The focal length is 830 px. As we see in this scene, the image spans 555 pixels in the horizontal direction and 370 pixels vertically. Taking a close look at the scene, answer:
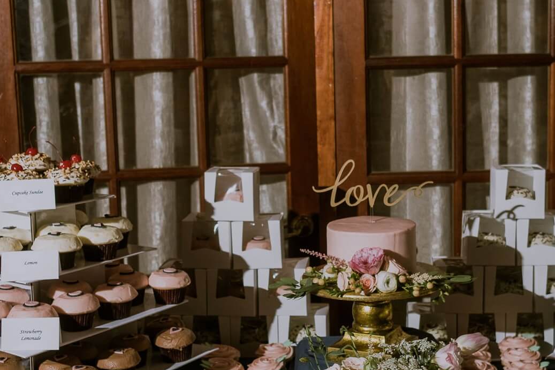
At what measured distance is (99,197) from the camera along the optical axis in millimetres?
2518

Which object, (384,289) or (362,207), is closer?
(384,289)

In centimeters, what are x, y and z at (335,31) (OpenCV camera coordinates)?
(22, -58, 314)

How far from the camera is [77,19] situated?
3.19 metres

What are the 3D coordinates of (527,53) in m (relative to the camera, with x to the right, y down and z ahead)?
(0.96, -0.50, 3.12)

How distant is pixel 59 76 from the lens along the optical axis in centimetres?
322

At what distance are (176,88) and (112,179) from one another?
42 cm

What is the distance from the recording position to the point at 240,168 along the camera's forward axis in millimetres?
2906

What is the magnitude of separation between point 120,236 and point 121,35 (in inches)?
38.5

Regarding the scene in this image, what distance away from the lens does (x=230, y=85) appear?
3.24 meters

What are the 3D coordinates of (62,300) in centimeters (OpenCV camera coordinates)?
(-60, 32, 236)

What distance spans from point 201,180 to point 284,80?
501 mm

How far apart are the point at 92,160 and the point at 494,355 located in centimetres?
167

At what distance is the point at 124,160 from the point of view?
3247 mm

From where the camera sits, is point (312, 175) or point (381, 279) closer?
point (381, 279)

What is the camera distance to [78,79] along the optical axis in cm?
323

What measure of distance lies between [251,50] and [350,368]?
1553 mm

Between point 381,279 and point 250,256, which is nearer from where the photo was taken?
point 381,279

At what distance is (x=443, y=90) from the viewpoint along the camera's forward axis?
3.18 metres

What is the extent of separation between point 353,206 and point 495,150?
602 millimetres

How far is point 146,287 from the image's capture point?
8.82 ft
